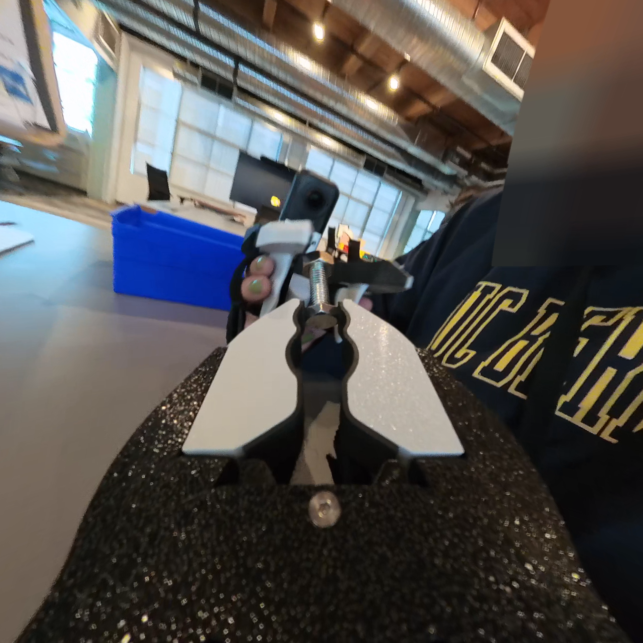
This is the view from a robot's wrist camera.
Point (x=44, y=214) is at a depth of 0.615 m.
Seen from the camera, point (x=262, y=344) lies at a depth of 0.096 m.
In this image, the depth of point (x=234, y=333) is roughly 0.236 m.
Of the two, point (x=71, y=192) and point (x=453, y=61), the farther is point (x=71, y=192).
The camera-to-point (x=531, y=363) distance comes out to 0.191 m.
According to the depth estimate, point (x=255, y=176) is 4.936 m from the camera.
